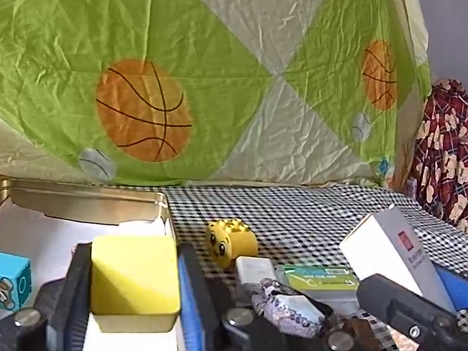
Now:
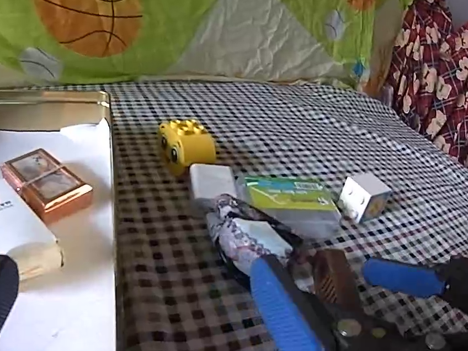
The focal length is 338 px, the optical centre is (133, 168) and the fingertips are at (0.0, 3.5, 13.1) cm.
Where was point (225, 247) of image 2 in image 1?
[269, 318]
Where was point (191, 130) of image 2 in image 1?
[237, 228]
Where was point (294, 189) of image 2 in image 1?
[325, 274]
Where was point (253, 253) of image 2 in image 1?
[292, 322]
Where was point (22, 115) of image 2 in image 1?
[84, 207]
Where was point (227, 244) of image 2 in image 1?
[271, 316]
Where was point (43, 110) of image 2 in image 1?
[105, 205]
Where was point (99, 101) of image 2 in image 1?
[155, 201]
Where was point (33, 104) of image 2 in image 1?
[94, 198]
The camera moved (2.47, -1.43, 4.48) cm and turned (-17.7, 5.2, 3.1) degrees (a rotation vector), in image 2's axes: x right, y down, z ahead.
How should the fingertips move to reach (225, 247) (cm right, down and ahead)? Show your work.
Same point in image 1: (269, 318)
Lens distortion: too large to triangulate
Estimated depth ≈ 19.2 cm
Right of the camera ≈ 5.5 cm
Down from the camera ≈ 4.7 cm
Offset = (right, down, depth) - fingertips = (5.5, 4.7, 19.2) - (0.0, 3.5, 13.1) = (5.5, 1.2, 6.1) cm
Between the fingers? no
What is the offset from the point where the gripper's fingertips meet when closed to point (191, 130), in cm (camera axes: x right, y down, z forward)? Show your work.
Same point in image 1: (237, 228)
Lens distortion: too large to triangulate
Estimated depth ≈ 29.3 cm
Right of the camera ≈ 5.2 cm
Down from the camera ≈ -3.3 cm
Offset = (right, down, depth) - fingertips = (5.2, -3.3, 29.3) - (0.0, 3.5, 13.1) = (5.2, -6.8, 16.2) cm
Between the fingers? no
